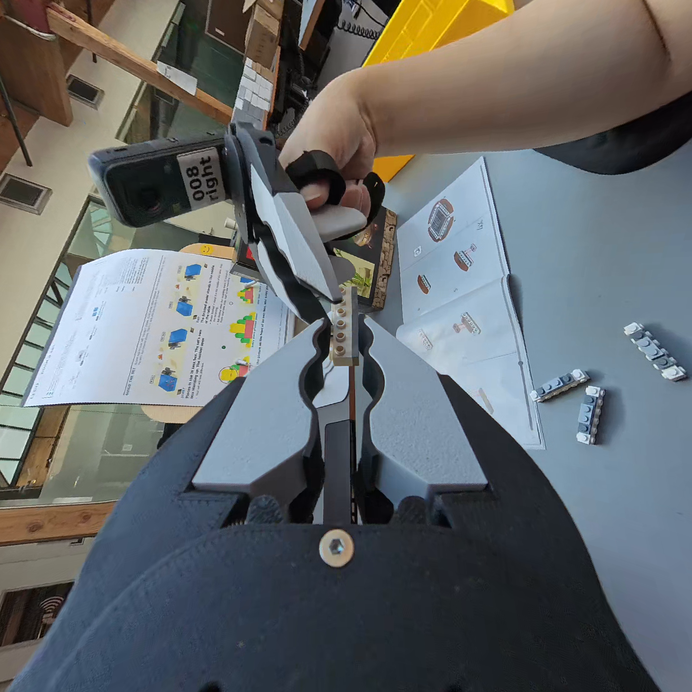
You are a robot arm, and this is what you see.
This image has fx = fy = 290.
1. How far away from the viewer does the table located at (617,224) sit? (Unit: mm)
Its depth is about 263 mm.
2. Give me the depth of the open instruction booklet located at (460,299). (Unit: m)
It's about 0.381 m away.
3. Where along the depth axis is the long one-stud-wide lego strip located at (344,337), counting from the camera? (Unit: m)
0.142 m, roughly.
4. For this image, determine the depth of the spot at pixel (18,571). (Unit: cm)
About 293.1 cm.
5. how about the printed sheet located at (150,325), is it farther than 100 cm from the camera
no
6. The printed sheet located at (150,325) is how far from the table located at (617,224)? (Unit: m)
My estimate is 0.622 m.
